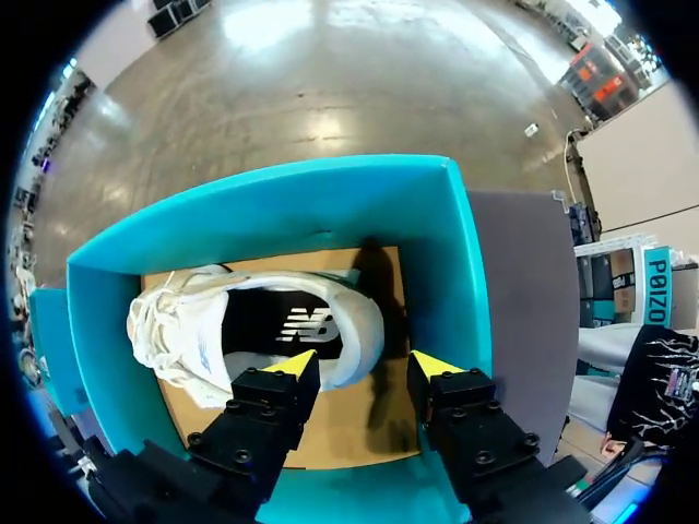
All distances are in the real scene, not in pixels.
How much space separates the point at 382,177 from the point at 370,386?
8.11 inches

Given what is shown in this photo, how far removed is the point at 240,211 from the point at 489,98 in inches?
78.97

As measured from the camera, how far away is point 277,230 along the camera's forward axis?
161 millimetres

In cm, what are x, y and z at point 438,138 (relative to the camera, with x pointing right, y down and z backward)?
(42.9, -76.3, -114.0)

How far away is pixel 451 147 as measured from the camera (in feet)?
3.743

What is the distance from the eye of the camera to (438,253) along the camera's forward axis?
0.452 ft

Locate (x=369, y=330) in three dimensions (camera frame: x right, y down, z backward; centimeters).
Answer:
(0.3, 3.3, -12.1)

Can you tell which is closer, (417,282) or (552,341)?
(417,282)

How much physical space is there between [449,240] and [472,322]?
46 mm

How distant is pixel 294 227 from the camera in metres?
0.160

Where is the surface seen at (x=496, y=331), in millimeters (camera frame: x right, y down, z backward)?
(165, 79, -247)

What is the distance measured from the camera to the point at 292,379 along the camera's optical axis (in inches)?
3.19

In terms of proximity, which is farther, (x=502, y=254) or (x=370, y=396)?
(x=502, y=254)

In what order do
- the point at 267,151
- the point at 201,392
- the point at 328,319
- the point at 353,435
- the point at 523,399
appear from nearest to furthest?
the point at 201,392 → the point at 328,319 → the point at 353,435 → the point at 523,399 → the point at 267,151

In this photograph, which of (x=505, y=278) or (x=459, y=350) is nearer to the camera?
(x=459, y=350)

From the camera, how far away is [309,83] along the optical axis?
3.645 feet

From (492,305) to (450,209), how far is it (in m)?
0.193

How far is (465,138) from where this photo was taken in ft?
3.805

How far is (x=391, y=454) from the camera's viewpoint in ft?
0.705

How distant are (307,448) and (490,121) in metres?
1.867

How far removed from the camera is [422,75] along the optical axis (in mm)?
1192

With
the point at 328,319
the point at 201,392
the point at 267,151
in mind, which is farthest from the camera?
the point at 267,151

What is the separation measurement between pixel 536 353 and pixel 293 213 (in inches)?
13.90
